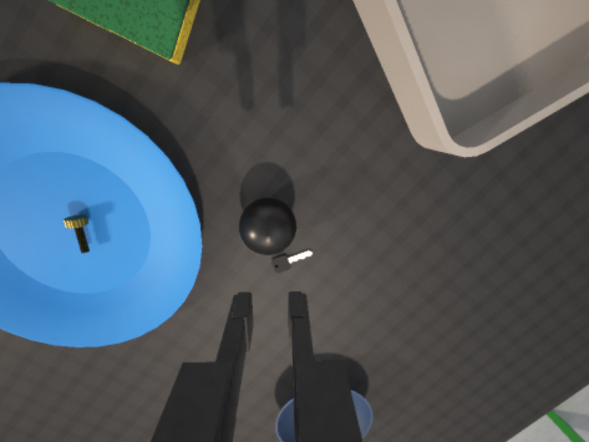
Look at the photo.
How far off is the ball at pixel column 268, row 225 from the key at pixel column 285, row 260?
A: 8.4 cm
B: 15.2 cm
A: 8.4 cm
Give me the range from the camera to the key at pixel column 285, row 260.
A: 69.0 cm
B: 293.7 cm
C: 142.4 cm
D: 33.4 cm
D: 33.4 cm
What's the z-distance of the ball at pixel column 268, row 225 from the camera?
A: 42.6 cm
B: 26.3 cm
B: 26.3 cm
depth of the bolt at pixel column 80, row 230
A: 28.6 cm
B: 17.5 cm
A: 28.6 cm
